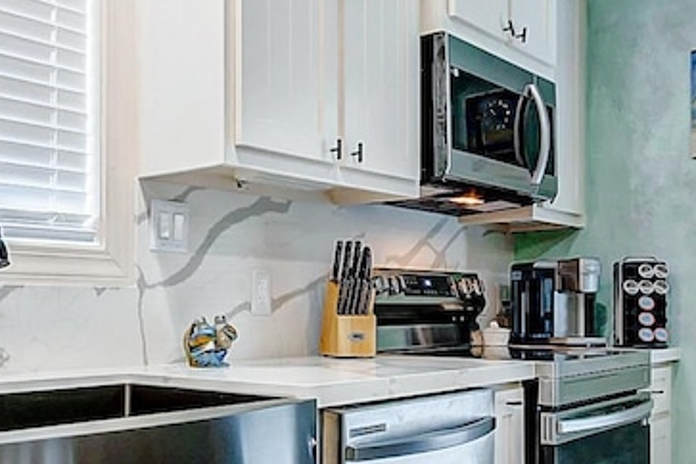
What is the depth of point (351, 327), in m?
2.66
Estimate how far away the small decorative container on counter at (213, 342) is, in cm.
227.9
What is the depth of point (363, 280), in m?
2.72
